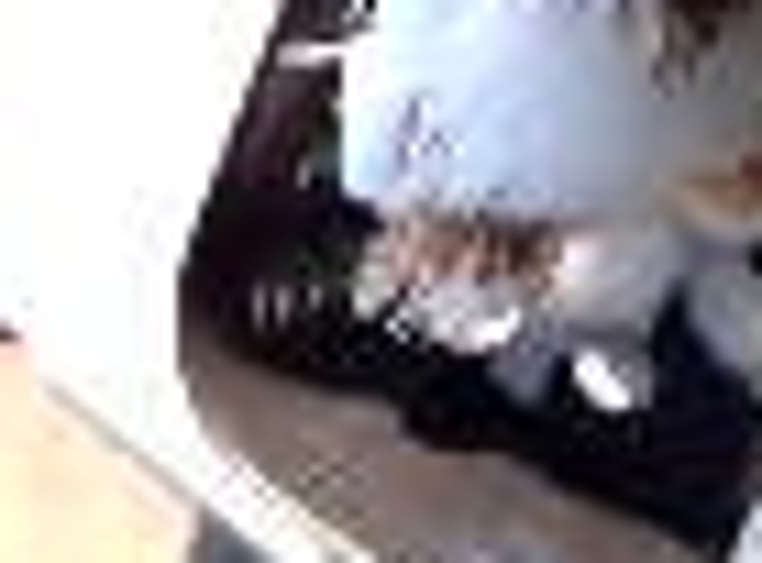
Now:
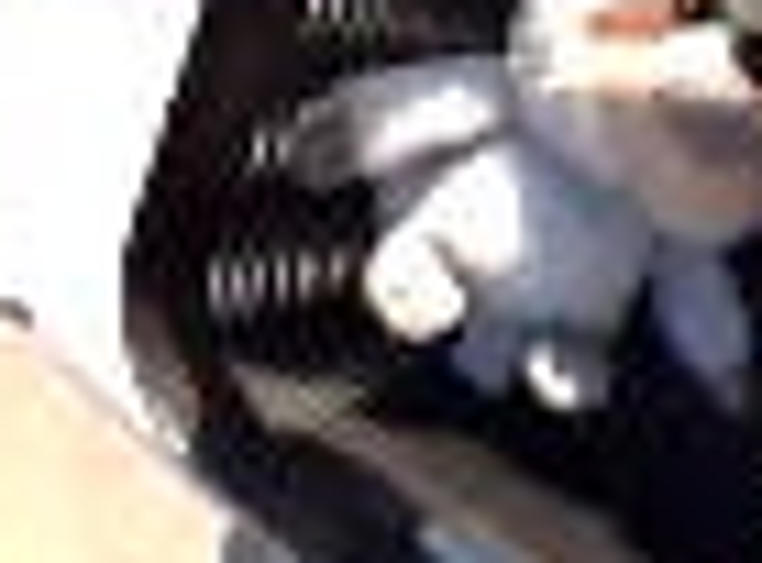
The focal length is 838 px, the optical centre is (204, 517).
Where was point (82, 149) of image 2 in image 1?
[73, 160]
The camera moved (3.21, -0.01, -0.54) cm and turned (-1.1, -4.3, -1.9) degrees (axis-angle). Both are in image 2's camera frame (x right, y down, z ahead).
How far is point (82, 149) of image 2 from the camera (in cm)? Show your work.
In image 1: (73, 160)
Lens distortion: too large to triangulate
Depth ≈ 40.4 cm
